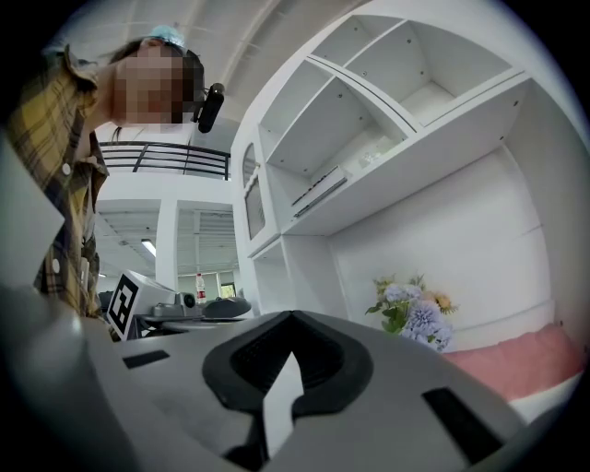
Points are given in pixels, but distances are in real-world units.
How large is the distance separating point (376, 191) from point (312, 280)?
1.037ft

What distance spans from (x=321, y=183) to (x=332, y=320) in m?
0.272

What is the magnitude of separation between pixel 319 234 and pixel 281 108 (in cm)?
63.6

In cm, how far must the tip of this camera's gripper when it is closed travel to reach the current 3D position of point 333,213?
29.8

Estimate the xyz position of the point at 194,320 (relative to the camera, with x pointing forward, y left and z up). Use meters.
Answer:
(0.141, 0.132, -0.109)

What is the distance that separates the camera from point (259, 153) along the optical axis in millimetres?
538

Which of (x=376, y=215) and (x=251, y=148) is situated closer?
(x=376, y=215)

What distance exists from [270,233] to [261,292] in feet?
1.019

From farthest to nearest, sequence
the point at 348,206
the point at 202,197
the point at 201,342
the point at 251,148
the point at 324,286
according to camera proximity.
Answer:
the point at 202,197, the point at 251,148, the point at 324,286, the point at 348,206, the point at 201,342

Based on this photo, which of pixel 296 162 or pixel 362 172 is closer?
pixel 362 172

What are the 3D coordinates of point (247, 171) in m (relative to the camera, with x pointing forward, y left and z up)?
(0.688, 0.258, 0.350)

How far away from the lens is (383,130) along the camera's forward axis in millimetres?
365

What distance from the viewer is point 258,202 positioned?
1.845 feet

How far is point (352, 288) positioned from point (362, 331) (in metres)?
0.467

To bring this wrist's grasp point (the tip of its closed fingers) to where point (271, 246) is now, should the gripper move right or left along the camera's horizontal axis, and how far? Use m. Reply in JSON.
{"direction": "left", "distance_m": 0.077}

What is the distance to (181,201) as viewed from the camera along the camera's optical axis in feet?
4.900

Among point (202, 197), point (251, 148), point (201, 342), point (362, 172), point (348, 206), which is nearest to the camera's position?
point (201, 342)

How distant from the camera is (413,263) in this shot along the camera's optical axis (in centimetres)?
32.9

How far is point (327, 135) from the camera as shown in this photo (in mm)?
442

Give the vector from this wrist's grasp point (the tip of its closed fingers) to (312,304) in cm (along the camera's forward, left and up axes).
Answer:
(29.3, -5.8, -15.5)

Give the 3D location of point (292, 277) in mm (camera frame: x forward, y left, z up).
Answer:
(399, 8, -118)

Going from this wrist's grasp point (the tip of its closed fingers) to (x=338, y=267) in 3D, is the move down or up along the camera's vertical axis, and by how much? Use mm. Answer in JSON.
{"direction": "down", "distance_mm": 68}

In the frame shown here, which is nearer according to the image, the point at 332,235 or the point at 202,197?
the point at 332,235

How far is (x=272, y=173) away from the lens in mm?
508

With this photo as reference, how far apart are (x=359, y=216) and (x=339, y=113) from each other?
35.0cm

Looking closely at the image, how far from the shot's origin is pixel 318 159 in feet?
1.819

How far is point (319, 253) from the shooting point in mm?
497
